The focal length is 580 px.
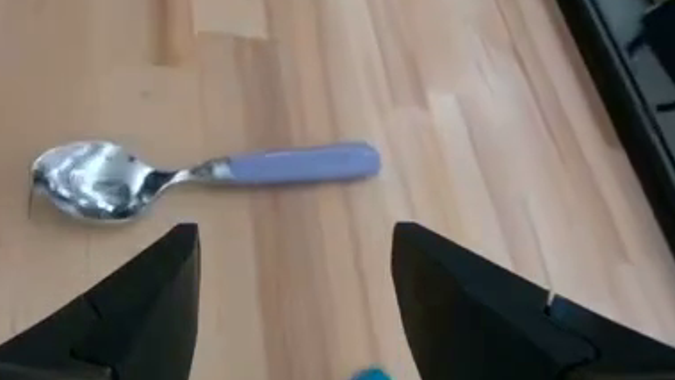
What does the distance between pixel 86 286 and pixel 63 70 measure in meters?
0.096

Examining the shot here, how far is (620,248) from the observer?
0.364 m

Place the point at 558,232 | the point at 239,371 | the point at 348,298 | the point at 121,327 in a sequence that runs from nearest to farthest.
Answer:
the point at 121,327
the point at 239,371
the point at 348,298
the point at 558,232

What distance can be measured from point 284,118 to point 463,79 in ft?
0.442

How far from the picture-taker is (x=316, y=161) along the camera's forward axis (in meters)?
0.273

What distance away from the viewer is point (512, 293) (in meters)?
0.081

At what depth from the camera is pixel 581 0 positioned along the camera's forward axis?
17.32 inches

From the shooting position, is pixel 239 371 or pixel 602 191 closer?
pixel 239 371

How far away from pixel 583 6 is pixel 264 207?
0.313 metres

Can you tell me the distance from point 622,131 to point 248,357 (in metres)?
0.309

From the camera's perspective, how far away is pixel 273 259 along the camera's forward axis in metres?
0.248

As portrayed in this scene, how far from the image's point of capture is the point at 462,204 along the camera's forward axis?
1.039ft

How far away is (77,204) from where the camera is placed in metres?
0.205

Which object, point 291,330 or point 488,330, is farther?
point 291,330

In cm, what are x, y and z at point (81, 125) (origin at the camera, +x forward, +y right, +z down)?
(22.7, -10.8, -2.7)

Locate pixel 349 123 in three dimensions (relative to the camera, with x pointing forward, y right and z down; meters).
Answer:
(0.302, 0.005, -0.035)

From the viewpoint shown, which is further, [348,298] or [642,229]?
[642,229]

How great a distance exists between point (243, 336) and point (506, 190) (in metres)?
0.180

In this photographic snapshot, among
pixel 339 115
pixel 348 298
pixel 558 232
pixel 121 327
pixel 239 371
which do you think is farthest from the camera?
pixel 558 232

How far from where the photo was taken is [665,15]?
218.4cm

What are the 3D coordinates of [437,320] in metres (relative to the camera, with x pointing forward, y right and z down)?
(0.092, 0.015, 0.019)

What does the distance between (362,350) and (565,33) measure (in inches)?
12.03

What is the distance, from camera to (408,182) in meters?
0.305
